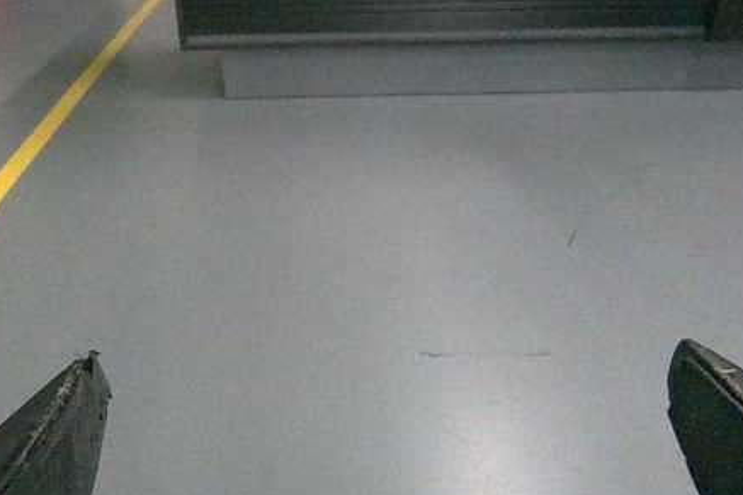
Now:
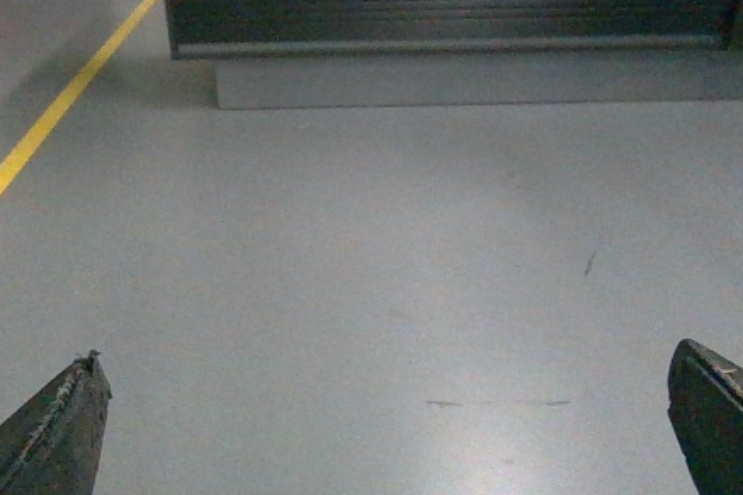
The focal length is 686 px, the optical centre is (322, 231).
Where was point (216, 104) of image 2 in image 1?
[223, 94]
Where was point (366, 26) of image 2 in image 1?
[365, 19]
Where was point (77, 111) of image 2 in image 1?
[87, 102]
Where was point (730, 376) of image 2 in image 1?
on the gripper
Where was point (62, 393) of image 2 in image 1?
on the gripper
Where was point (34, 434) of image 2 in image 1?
on the gripper
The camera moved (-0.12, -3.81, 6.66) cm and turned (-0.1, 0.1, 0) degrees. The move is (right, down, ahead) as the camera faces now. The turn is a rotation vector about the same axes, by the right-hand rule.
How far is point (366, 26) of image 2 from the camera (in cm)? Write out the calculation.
Match in image 1: (365, 19)
Lens distortion: small
Corrected for the turn = (365, 19) rotated by (0.1, -0.1, 0) degrees = (364, 18)
Disparity in y = 18 - 26 = -8 px, too small to triangulate
Estimated depth ≈ 155.3 cm
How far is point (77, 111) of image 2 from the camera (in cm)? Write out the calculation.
Match in image 1: (87, 102)
Lens distortion: small
Corrected for the turn = (87, 102) rotated by (0.1, -0.1, 0) degrees = (86, 101)
Disparity in y = 101 - 111 = -10 px
Pixels from centre = 101 - 231 = -130 px
Depth = (focal length * move down - pixels from centre * move ahead) / disparity = (686 * (-3.81) - (-130) * 6.66) / (-10) = (-2613.66 - (-865.8)) / (-10) = -1747.86 / (-10) = 174.8 cm
